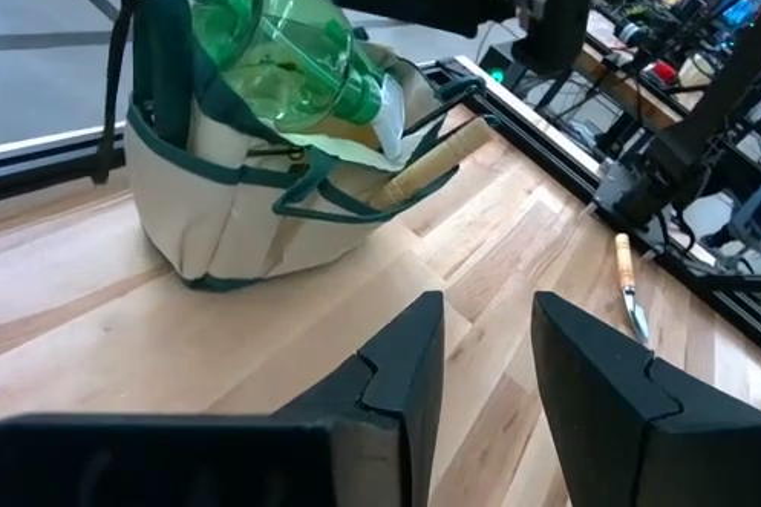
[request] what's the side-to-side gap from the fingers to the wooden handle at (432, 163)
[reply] 1.7 centimeters to the left
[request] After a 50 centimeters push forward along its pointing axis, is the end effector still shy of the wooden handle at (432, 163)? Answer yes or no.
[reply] no
